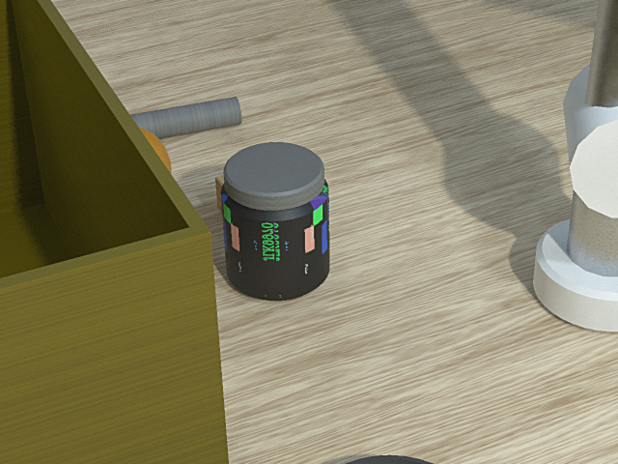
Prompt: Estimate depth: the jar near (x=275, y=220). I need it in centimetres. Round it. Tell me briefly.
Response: 89 cm, roughly.

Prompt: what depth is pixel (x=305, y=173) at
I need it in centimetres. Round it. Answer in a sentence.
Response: Its depth is about 90 cm.

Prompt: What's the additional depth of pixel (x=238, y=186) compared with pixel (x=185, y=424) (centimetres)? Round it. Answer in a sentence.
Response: I'd say 20 cm.

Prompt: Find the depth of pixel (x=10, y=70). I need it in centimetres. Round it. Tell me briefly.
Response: Looks like 97 cm.

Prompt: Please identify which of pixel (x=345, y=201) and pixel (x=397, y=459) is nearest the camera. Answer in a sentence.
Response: That's pixel (x=397, y=459).

